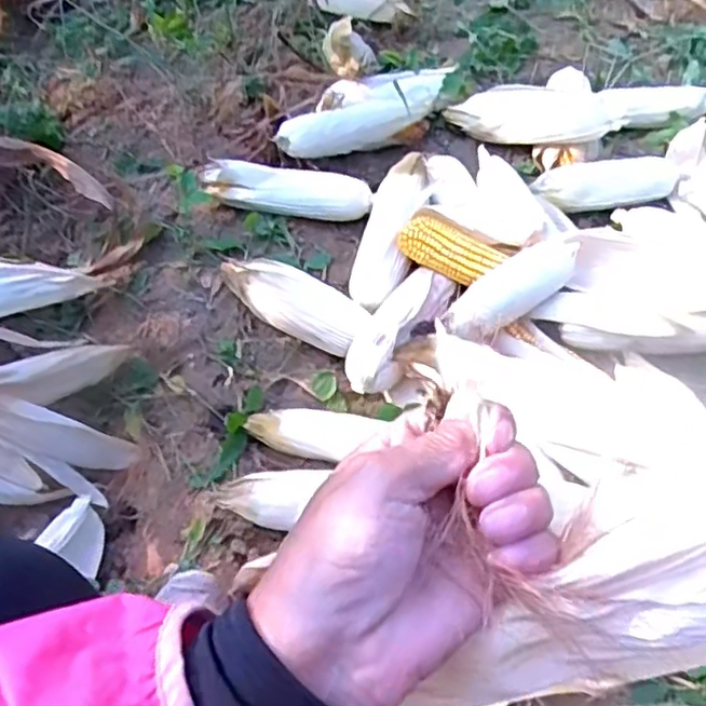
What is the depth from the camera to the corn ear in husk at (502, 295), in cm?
77.6
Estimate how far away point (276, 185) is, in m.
0.908
